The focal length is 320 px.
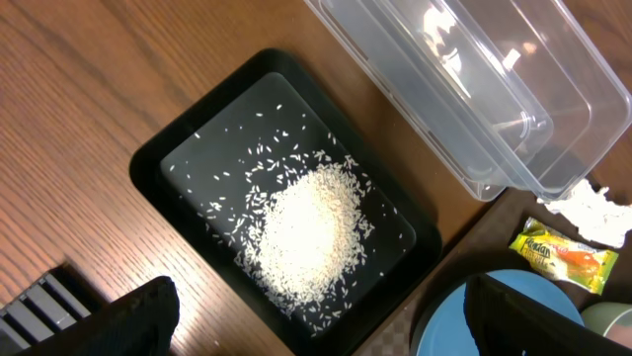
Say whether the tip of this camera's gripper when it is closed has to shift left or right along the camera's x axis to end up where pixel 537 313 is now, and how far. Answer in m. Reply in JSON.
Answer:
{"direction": "right", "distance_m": 0.048}

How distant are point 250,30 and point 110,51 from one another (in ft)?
0.464

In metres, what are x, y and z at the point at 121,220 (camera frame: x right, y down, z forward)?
(-0.196, 0.041, 0.316)

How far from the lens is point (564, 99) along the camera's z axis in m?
0.341

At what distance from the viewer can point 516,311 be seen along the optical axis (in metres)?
0.072

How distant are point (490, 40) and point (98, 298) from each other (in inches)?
19.81

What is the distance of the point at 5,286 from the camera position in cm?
30.1

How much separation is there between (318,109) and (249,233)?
0.150m

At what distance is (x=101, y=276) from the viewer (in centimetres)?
31.3

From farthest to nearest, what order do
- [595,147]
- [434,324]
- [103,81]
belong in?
[434,324] > [103,81] > [595,147]

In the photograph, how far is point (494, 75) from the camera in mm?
380

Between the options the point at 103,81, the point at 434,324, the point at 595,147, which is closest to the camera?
the point at 595,147

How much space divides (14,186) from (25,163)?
0.024 metres

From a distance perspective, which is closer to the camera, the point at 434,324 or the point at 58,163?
the point at 58,163

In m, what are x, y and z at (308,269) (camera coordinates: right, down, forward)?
(-0.011, 0.096, 0.341)

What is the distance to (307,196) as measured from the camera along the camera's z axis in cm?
34.2

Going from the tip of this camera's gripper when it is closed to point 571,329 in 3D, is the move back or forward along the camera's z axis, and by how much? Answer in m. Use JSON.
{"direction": "back", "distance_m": 0.034}

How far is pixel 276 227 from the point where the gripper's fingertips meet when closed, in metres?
0.246

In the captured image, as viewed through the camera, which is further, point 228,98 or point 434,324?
point 434,324

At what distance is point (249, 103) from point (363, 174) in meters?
0.144

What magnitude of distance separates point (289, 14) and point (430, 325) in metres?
0.370

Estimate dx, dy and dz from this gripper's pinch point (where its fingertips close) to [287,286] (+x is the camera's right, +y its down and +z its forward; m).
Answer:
(-0.032, 0.080, 0.242)

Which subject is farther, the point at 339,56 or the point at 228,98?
the point at 339,56

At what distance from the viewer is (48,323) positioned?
295 millimetres

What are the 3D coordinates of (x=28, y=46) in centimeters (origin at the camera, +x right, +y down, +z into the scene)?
(-28.1, -12.7, 30.7)

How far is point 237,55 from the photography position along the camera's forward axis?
337mm

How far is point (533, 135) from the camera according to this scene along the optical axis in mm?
376
